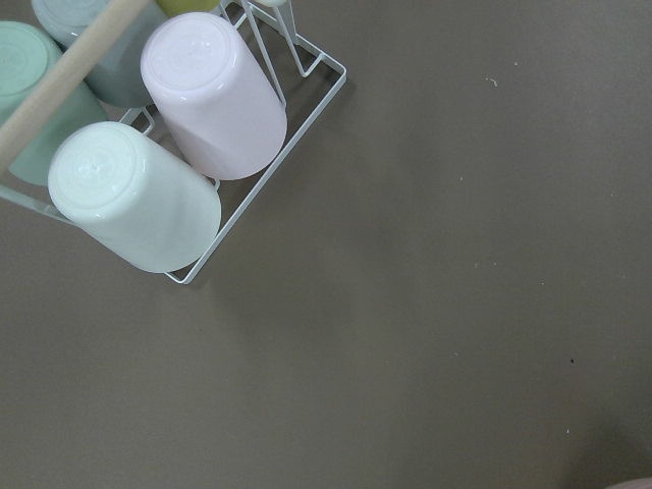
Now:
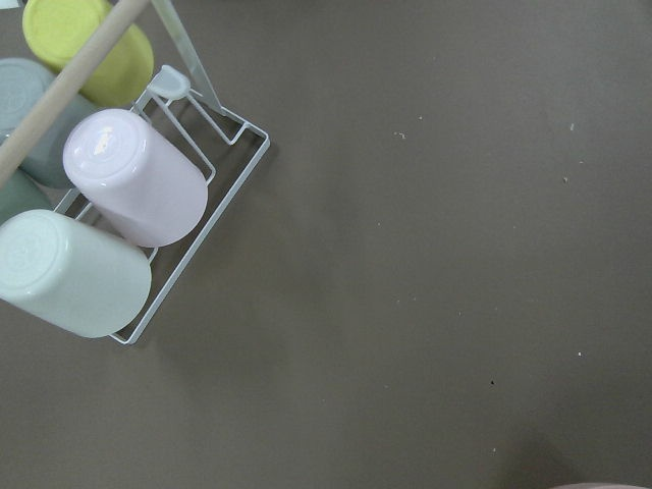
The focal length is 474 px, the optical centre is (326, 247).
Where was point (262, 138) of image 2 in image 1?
[338, 72]
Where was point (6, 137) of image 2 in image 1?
[75, 36]
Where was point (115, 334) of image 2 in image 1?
[171, 273]
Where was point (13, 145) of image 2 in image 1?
[86, 44]
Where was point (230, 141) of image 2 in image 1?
[304, 72]
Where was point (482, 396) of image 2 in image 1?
[559, 374]
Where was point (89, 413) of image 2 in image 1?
[137, 352]
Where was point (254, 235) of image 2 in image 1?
[323, 179]
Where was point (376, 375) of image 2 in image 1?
[445, 341]
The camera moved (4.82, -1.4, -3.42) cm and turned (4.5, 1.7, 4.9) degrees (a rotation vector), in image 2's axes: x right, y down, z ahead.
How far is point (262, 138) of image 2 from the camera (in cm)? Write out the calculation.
Match in image 1: (338, 72)
Lens distortion: small
With the camera's turn undone = (338, 72) rotated by (-4.5, -1.7, -4.9) degrees = (311, 113)
Shift in x = 311 - 262 = 49 px
Pixels from centre = 311 - 326 = -15 px
Depth = (focal length * move right - pixels from centre * move ahead) / shift = (474 * 4.82 - (-15) * (-3.42)) / 49 = (2284.68 - 51.3) / 49 = 2233.38 / 49 = 45.6 cm
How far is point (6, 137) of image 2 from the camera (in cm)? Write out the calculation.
Match in image 1: (75, 36)
Lens distortion: small
With the camera's turn undone = (75, 36) rotated by (-4.5, -1.7, -4.9) degrees = (49, 98)
Shift in x = 49 - 6 = 43 px
Pixels from centre = 49 - 326 = -277 px
Depth = (focal length * move right - pixels from centre * move ahead) / shift = (474 * 4.82 - (-277) * (-3.42)) / 43 = (2284.68 - 947.34) / 43 = 1337.34 / 43 = 31.1 cm
